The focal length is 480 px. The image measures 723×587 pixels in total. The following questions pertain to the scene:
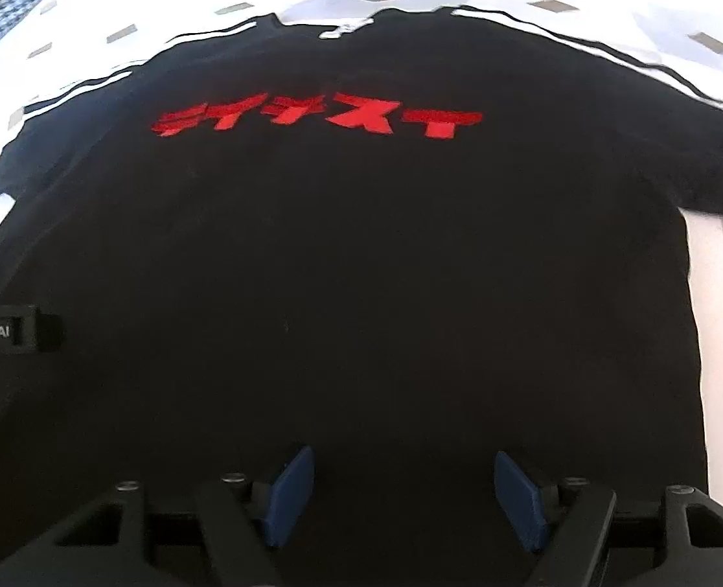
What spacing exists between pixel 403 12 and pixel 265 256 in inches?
9.76

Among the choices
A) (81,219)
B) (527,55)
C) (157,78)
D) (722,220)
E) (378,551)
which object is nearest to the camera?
(378,551)

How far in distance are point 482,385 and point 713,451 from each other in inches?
3.94

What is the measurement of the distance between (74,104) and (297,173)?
27.8 cm

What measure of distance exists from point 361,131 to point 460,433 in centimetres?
17.2

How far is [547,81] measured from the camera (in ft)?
0.89

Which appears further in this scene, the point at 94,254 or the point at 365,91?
the point at 365,91

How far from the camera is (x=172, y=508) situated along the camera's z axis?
0.271 ft

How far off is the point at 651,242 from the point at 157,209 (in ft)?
0.83

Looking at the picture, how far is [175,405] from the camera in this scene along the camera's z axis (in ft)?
0.59

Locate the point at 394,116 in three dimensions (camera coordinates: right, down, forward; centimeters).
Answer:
(1.7, -10.1, 26.3)

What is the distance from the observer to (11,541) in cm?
14.9

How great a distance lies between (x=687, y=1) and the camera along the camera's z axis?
0.41m

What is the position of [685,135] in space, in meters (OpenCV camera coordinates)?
(0.194, -0.103, 0.235)

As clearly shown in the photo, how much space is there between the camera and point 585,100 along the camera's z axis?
25.7 centimetres

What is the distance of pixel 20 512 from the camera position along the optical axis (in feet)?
0.51

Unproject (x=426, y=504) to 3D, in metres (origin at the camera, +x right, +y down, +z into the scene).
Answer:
(0.021, 0.070, 0.148)

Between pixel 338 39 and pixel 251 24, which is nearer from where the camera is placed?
pixel 338 39

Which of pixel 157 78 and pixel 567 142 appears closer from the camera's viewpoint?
pixel 567 142

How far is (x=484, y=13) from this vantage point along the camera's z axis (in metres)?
0.33

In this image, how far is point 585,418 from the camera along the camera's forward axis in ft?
0.52

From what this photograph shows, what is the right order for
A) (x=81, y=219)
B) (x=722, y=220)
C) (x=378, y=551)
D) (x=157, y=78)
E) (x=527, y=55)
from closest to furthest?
(x=378, y=551) → (x=722, y=220) → (x=81, y=219) → (x=527, y=55) → (x=157, y=78)

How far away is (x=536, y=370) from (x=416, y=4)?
39.4 centimetres
